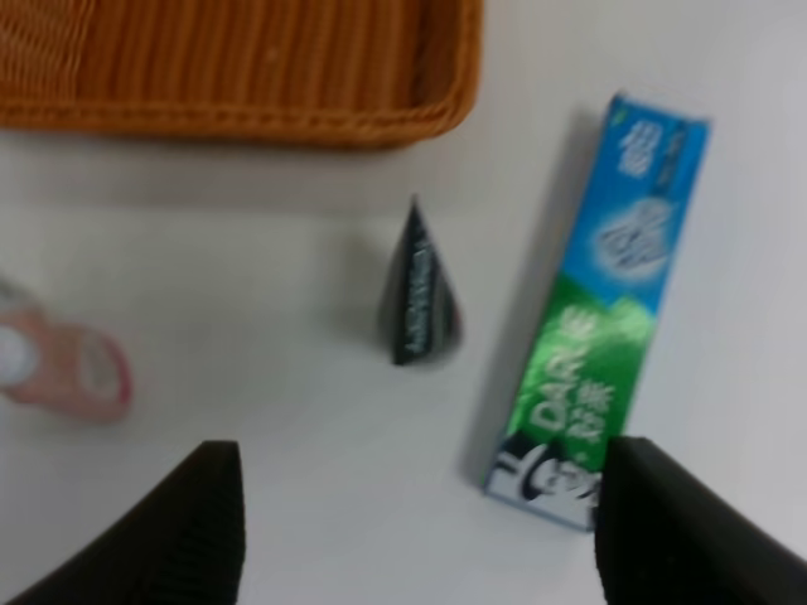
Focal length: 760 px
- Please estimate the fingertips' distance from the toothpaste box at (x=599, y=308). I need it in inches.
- 11.5 inches
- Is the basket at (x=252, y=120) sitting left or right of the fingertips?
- Left
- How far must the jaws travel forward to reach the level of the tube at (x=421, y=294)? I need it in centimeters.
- 22.0 centimeters
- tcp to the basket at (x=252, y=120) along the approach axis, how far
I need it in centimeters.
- 28.6 centimeters
